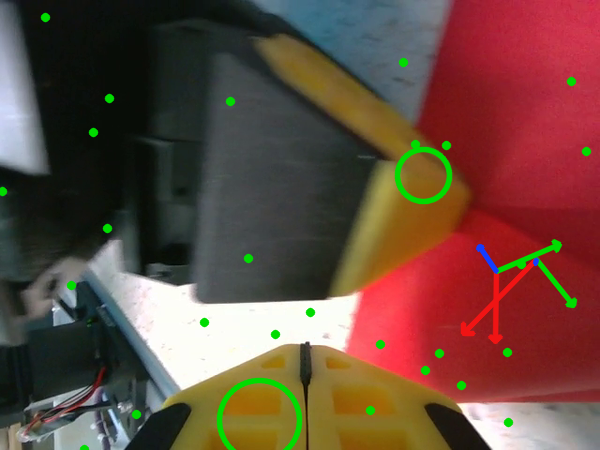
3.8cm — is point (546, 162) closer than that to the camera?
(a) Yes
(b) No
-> b
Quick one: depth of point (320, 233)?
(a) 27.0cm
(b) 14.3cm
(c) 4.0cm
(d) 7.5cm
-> d
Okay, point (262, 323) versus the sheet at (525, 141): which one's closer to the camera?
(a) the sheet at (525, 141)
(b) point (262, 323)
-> a
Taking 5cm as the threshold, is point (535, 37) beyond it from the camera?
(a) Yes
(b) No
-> a
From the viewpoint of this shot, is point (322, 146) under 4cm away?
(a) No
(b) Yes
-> a
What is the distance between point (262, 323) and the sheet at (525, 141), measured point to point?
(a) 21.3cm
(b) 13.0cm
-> b
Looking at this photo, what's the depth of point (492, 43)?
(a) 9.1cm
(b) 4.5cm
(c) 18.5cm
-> a
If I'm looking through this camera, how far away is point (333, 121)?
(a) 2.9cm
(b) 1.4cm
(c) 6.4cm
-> c
